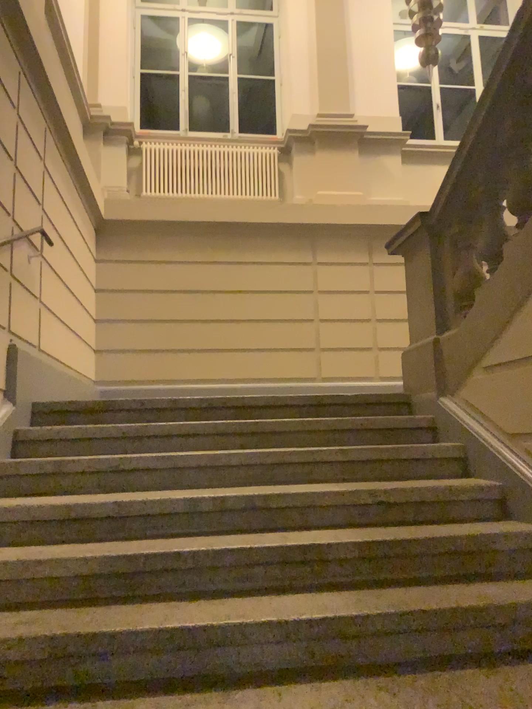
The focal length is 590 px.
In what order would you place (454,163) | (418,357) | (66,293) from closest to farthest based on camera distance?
(454,163), (418,357), (66,293)

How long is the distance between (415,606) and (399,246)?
2.35 metres

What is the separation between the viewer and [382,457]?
2920 millimetres

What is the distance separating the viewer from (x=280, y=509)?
7.87 ft

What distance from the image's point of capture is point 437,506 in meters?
2.44

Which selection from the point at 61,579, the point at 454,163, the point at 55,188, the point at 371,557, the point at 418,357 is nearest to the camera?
the point at 61,579

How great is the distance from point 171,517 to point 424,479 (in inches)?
46.9

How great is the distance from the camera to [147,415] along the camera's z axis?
328cm

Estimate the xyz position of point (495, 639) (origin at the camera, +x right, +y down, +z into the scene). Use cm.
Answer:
(69, 87, 176)

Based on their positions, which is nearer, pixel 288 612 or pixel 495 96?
pixel 288 612

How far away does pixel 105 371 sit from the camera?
5.00 meters

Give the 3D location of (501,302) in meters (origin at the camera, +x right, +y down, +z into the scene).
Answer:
(1.07, -0.20, 2.66)

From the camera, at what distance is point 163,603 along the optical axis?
1803 mm

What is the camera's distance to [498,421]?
2.69 metres

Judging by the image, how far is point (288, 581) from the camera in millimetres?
1991

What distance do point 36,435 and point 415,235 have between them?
7.83ft

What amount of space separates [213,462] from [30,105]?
7.03 ft

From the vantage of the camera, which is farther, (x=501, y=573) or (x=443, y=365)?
(x=443, y=365)

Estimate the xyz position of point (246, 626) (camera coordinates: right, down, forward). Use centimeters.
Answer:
(-5, 80, 169)

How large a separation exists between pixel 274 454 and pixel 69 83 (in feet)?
9.45

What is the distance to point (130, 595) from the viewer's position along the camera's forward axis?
1873mm

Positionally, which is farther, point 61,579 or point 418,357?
point 418,357

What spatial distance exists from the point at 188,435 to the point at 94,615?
1394mm
